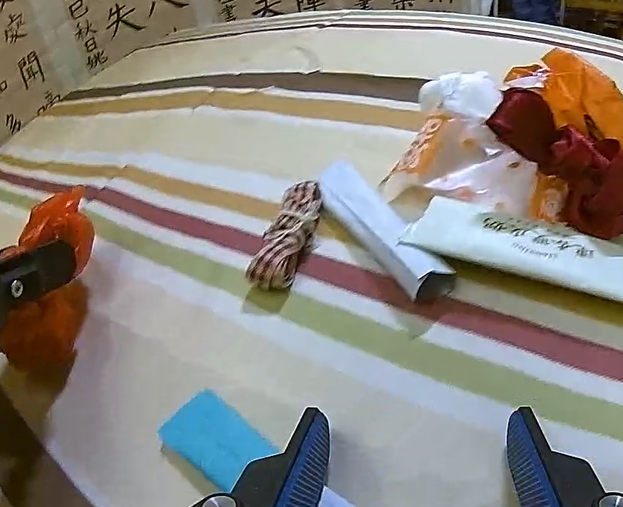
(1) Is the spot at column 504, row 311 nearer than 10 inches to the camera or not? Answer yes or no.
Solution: yes
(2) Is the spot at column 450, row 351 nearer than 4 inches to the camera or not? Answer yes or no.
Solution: no
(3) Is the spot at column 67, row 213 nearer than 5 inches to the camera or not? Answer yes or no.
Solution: no
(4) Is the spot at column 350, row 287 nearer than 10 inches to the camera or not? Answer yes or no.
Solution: yes
